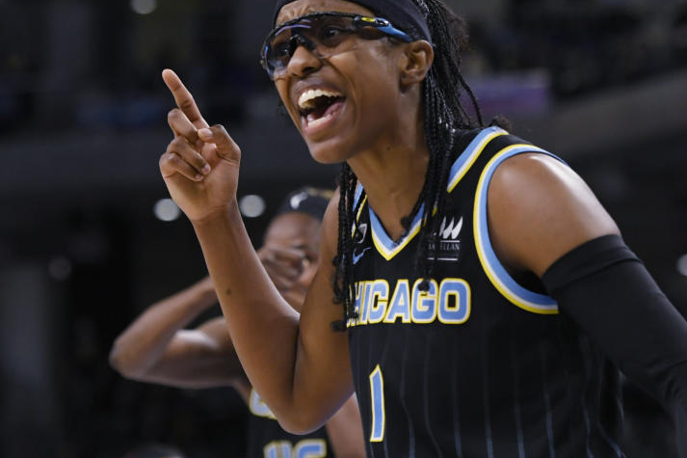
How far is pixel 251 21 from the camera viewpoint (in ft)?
141

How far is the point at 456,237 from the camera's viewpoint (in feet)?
14.0

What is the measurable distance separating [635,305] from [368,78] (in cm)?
85

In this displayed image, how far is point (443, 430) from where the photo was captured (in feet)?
13.8

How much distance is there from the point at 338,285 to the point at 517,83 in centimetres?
2695

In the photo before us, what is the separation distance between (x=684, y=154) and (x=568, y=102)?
1722 mm

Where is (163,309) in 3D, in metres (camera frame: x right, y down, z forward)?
(-0.60, 0.27, 8.53)

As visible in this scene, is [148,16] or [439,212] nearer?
[439,212]

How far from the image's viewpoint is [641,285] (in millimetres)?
3776

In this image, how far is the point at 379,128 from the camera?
4.47 metres

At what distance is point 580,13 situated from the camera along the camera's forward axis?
3705 centimetres

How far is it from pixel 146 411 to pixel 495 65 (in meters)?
6.67

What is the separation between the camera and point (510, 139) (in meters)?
4.38

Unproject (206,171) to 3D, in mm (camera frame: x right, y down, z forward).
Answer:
(-256, -108, 4754)

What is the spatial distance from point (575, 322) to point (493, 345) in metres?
0.14

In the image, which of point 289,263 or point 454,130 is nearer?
point 454,130

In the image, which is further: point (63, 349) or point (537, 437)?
point (63, 349)

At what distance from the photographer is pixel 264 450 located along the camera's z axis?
26.8 feet

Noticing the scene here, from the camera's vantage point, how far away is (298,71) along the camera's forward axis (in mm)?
4466

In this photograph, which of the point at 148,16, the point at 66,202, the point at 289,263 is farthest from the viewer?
the point at 148,16

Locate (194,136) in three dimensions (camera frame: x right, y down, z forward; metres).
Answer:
(-0.28, -0.17, 4.74)

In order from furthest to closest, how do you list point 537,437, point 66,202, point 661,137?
point 66,202, point 661,137, point 537,437

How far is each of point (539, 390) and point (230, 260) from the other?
939mm
